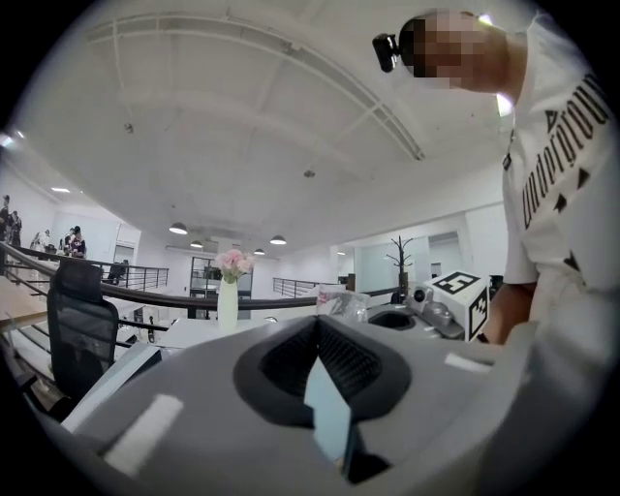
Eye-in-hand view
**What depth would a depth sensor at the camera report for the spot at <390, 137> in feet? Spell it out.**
seven feet

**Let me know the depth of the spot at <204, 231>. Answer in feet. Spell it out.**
seventeen feet

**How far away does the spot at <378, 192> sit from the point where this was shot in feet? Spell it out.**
ten feet

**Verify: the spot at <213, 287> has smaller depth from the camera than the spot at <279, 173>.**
no

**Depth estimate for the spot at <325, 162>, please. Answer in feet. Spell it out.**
nine feet

